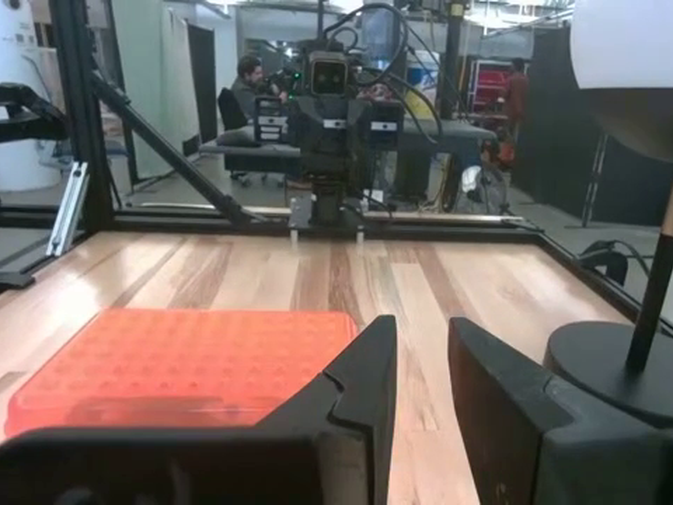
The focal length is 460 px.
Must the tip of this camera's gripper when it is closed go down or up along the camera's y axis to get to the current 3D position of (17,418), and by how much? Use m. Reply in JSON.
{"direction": "down", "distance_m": 0.076}

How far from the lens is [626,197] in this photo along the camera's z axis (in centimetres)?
374.7

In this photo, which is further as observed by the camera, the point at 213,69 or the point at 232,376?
the point at 213,69

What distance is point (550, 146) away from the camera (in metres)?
4.237

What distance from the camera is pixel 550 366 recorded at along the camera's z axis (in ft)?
1.307

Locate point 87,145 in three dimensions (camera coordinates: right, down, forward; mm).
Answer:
(-367, -159, 711)

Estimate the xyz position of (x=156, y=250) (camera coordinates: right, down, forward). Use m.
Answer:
(-0.259, -0.003, 0.686)

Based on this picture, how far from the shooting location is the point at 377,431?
0.065 m

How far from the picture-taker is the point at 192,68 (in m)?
4.478

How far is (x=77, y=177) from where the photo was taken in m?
0.709

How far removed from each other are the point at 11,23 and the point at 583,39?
432.6 cm

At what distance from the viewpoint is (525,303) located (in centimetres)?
54.9

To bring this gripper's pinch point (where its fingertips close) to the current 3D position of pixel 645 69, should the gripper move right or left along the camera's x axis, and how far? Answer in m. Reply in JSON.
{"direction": "right", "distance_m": 0.175}

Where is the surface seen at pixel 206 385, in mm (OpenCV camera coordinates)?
(-80, 83, 292)

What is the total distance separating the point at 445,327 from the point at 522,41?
4858 mm

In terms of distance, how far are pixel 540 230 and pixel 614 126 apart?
0.497 metres

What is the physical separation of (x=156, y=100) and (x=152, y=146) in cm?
394.8

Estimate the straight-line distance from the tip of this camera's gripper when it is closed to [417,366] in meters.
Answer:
0.329

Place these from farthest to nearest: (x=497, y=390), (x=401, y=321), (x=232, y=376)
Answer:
(x=401, y=321) > (x=232, y=376) > (x=497, y=390)

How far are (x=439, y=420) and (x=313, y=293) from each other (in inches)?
9.84

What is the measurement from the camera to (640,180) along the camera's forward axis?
364.9 cm

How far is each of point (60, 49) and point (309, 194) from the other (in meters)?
0.396

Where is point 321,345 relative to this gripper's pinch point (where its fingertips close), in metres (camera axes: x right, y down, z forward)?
(-0.031, 0.049, 0.229)

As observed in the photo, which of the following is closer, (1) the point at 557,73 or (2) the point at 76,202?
(2) the point at 76,202

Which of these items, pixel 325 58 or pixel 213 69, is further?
pixel 213 69

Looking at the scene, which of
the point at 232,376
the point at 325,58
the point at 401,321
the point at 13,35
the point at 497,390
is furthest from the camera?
the point at 13,35

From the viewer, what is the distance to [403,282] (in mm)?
600
